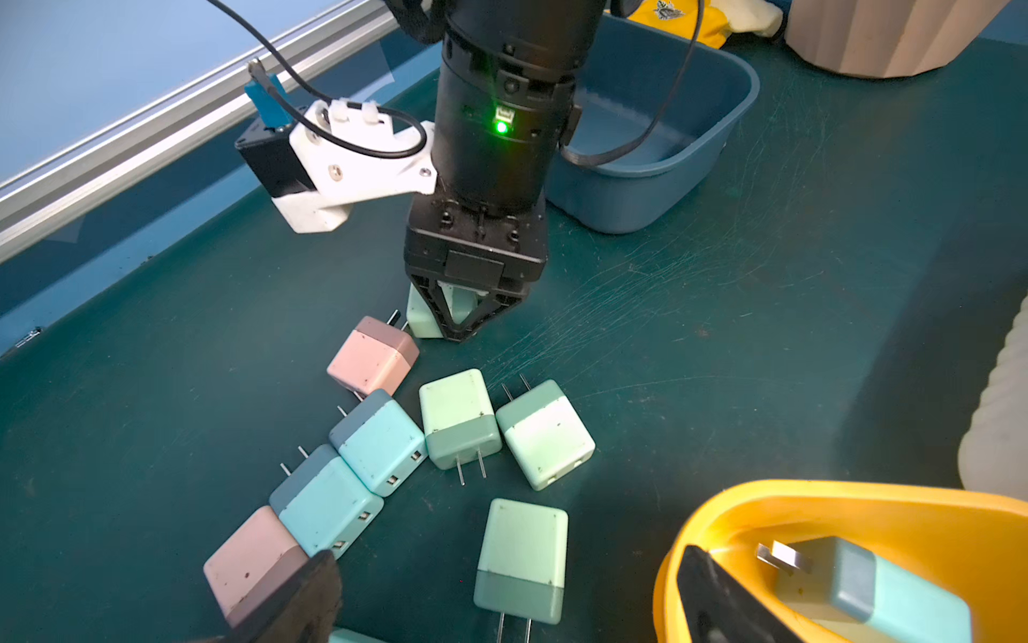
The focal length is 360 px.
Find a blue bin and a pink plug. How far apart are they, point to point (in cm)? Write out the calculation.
Blue bin: pixel (627, 194), depth ≈ 24.3 cm
Pink plug: pixel (373, 357), depth ≈ 22.1 cm
Difference in the image plane ≈ 19.3 cm
Depth difference = 24.3 - 22.1 = 2.2 cm
Distance = √(difference in the image plane² + depth difference²) = √(19.3² + 2.2²) = 19.4 cm
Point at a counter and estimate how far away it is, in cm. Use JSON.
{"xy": [724, 333], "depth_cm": 23.4}
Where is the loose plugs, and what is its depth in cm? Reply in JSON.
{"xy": [459, 416], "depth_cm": 19.9}
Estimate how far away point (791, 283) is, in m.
0.25
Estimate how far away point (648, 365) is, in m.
0.23
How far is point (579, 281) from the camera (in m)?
0.26
